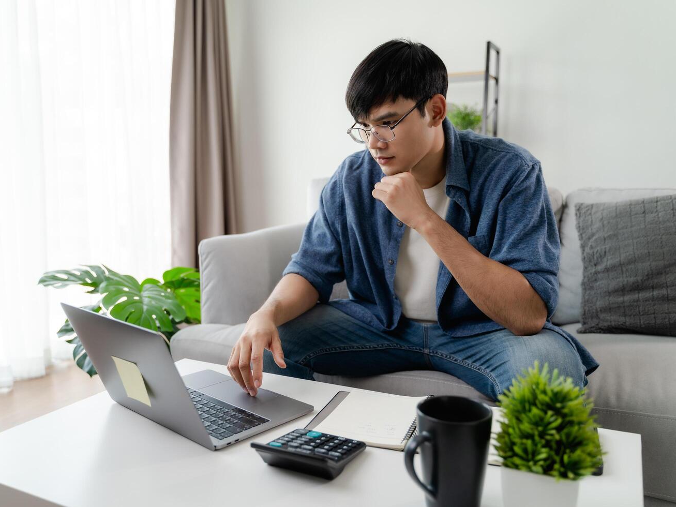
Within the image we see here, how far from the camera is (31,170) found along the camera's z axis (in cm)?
227

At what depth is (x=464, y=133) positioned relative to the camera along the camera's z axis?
1.44 metres

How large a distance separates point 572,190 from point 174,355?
77.4 inches

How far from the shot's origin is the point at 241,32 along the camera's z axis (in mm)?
3272

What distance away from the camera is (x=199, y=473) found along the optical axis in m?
0.70

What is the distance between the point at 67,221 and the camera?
2.48 metres

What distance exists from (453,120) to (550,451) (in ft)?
7.35

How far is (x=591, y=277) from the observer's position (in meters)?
1.62

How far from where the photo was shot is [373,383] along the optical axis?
134 cm

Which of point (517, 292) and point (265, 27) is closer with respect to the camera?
point (517, 292)

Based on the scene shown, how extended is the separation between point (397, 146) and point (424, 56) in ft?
0.69

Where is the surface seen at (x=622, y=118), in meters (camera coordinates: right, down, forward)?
(1.24, -0.59, 2.51)

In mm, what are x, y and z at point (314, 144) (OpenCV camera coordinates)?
(-130, -606, 3150)

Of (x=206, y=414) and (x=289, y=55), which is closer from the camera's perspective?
(x=206, y=414)

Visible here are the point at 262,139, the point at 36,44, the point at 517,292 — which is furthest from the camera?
the point at 262,139

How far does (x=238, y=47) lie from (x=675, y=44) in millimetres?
2200

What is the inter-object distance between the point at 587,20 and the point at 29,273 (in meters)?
2.61

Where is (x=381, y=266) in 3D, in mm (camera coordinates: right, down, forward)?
(108, 33, 1411)

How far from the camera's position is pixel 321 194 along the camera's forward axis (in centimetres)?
153

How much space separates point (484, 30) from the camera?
8.85 feet

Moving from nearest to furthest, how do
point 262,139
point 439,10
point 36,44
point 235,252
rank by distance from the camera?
point 235,252, point 36,44, point 439,10, point 262,139

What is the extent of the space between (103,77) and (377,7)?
1.41 metres

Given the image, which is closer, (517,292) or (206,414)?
(206,414)
